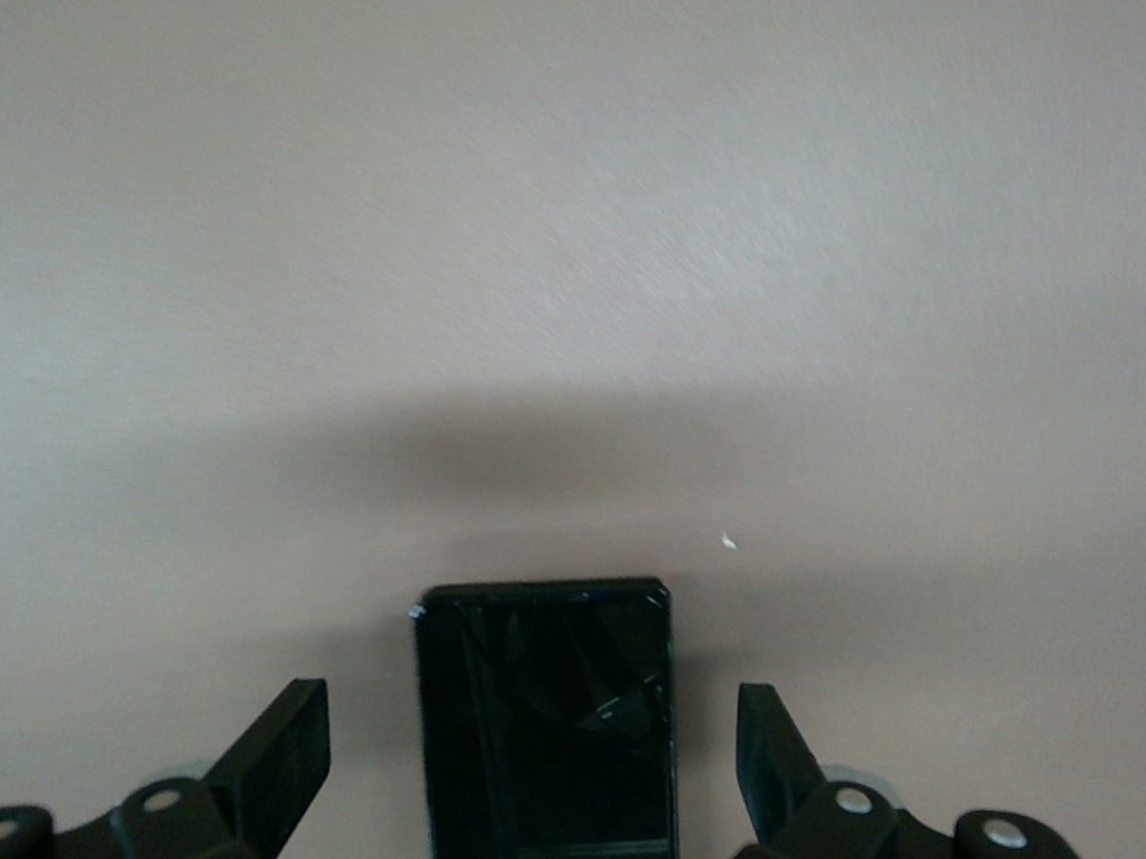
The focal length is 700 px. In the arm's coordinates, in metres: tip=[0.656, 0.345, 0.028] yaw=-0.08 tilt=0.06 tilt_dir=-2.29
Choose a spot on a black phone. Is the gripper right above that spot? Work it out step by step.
Black phone: pixel (543, 675)
Going straight down, the gripper lands at: (543, 653)
Error right in the image ~ 0.001 m
Error up in the image ~ -0.007 m
Image right, in the arm's axes = (cos(yaw), sin(yaw)) = (cos(-0.08), sin(-0.08)) = (0.997, -0.080)
Image up, in the arm's axes = (-sin(yaw), cos(yaw)) = (0.080, 0.997)
Move = error right * image right + error up * image up = 0.001 * (0.997, -0.080) + (-0.007) * (0.080, 0.997) = (0.000, -0.007) m
Target = tip + move = (0.656, 0.345) + (0.000, -0.007) = (0.656, 0.338) m
Distance to move = sqrt(0.000**2 + (-0.007)**2) = 0.007 m
Lined up (within 0.02 m)? 0.007 < 0.02, so yes
